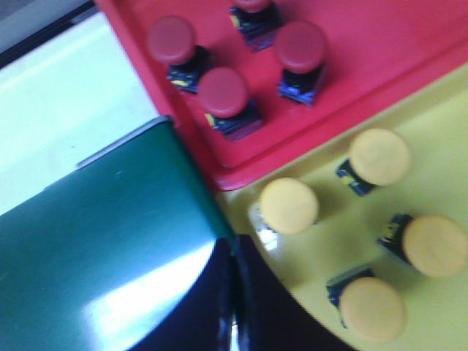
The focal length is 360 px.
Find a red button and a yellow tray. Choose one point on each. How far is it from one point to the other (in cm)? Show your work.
Red button: at (301, 40), depth ≈ 25.4 cm
Yellow tray: at (431, 118), depth ≈ 30.7 cm
Offset in the image plane ≈ 12.9 cm
Depth offset = 30.7 - 25.4 = 5.3 cm
Straight-line distance = √(offset in the image plane² + depth offset²) = √(12.9² + 5.3²) = 13.9 cm
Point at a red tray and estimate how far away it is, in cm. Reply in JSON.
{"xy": [392, 47], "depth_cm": 32.0}
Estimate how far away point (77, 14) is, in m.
0.381
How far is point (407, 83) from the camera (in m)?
0.286
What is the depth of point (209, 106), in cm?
25.8
